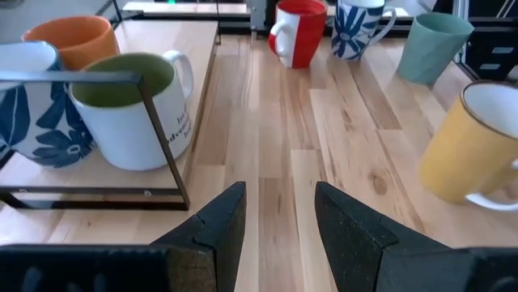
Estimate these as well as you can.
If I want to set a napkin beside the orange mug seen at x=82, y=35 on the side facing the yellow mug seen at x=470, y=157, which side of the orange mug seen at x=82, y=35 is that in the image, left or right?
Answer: right
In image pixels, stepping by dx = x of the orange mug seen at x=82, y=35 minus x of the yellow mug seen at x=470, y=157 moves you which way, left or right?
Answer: left
